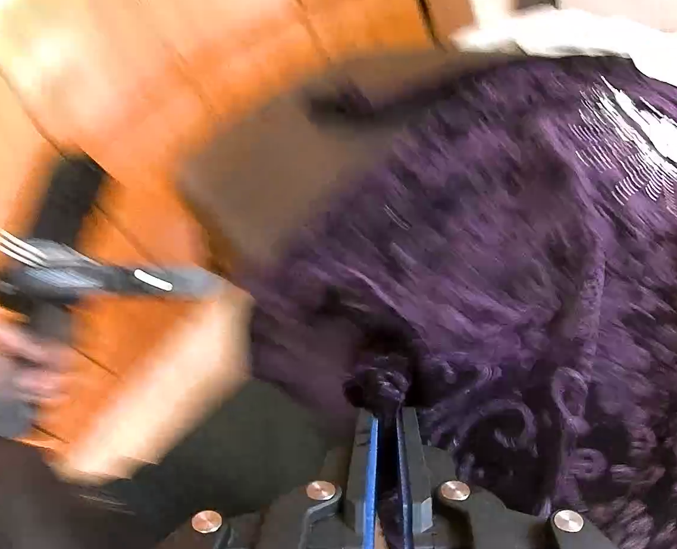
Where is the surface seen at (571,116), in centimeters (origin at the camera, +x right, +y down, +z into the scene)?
(20.8, -15.6, 26.8)

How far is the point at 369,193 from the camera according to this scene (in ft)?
0.888

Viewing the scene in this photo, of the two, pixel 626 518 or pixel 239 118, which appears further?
pixel 239 118

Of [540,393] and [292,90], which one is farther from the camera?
[292,90]

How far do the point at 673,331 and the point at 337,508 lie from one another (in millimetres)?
187

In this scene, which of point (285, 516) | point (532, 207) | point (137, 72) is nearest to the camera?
point (285, 516)

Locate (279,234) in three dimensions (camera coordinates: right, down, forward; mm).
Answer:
(-56, -38, 342)

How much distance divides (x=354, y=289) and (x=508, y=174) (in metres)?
0.144

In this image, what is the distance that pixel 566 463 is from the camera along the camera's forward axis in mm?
117

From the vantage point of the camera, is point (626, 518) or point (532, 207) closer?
point (626, 518)

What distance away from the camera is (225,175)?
0.512 meters

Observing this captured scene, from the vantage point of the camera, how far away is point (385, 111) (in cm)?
42.2

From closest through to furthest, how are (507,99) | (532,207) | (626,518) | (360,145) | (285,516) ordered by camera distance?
1. (285,516)
2. (626,518)
3. (532,207)
4. (507,99)
5. (360,145)

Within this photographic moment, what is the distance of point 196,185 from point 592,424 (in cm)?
57.3

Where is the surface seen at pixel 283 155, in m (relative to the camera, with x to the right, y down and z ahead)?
(-0.075, -0.158, 0.468)

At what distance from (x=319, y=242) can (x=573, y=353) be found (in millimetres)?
171

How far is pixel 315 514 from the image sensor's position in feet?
0.209

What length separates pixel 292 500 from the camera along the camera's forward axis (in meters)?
0.067

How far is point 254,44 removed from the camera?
0.836 metres

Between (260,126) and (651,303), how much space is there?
2.048ft

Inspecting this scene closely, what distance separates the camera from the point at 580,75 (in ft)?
1.039

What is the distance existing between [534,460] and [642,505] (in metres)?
0.060

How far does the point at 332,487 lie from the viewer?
0.235 feet
